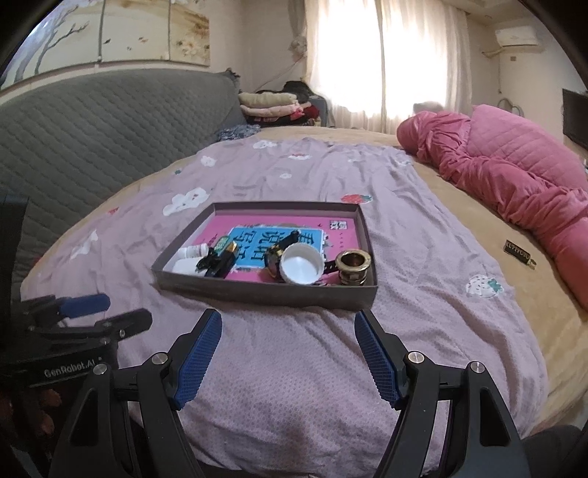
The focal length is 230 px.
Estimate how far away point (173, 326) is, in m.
0.245
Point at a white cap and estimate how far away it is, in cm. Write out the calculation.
Pixel: (301, 264)
Edge pixels: (280, 260), (323, 267)
Size in pixels = sqrt((323 - 280)^2 + (267 - 260)^2) = 44 px
True size: about 5.1 cm
Distance = focal length * true size / size in pixels = 230 * 5.1 / 44 = 26.7 cm
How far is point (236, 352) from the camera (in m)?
0.222
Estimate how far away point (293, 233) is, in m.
0.351
